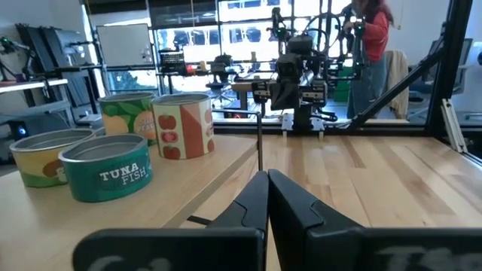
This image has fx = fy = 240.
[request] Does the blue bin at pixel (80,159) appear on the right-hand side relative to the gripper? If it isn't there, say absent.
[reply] absent
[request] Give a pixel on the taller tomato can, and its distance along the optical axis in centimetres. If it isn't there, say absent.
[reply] (182,125), 23.6 cm
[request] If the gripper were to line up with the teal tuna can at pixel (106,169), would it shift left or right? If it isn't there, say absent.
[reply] left
